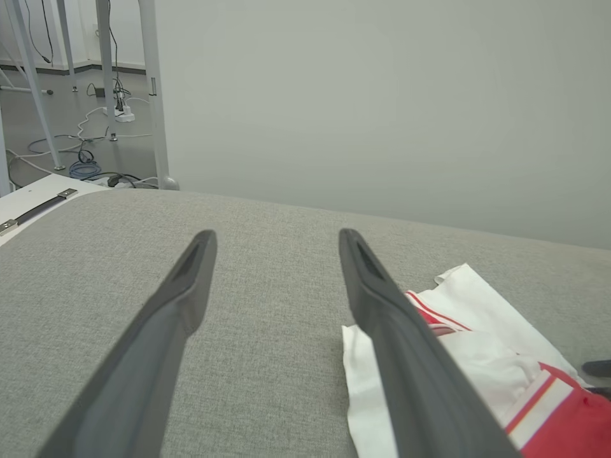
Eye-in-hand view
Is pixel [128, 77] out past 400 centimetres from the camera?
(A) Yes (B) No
B
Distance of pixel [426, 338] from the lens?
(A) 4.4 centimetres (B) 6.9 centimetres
B
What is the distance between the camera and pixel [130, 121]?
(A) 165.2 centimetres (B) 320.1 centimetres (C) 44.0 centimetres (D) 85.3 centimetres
A
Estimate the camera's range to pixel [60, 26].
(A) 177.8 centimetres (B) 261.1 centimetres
A
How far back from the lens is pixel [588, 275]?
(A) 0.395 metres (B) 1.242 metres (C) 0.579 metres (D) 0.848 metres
A
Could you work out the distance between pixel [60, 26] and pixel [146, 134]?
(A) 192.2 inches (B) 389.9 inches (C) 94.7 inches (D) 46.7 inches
D
